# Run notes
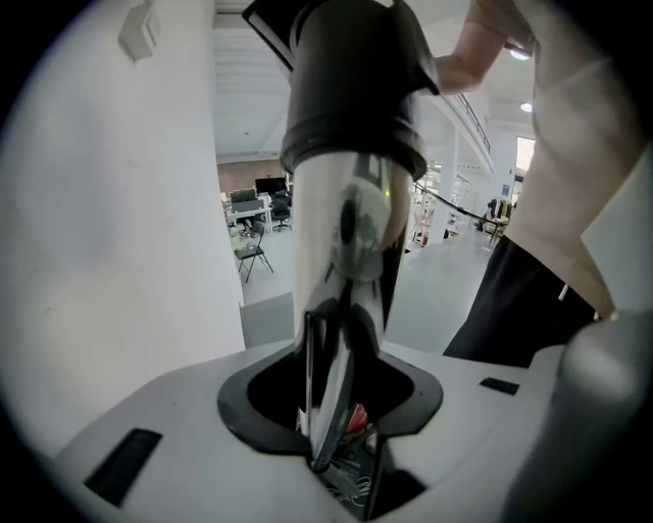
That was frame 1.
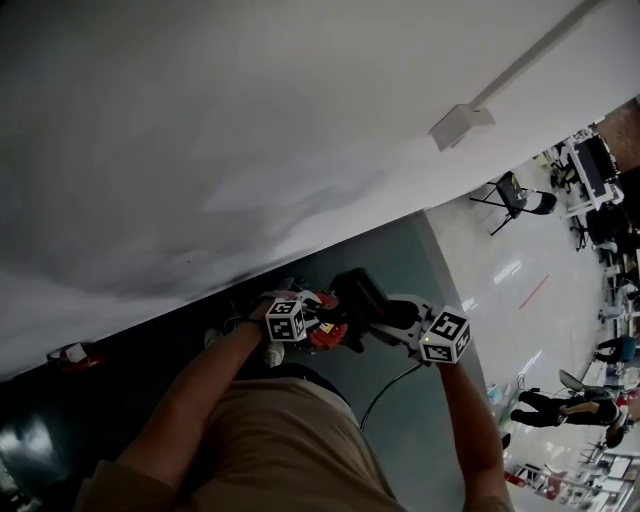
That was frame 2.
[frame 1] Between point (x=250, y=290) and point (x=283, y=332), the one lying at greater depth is point (x=250, y=290).
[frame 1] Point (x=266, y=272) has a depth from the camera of 8.2 ft.
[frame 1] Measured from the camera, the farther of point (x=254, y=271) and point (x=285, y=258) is point (x=285, y=258).
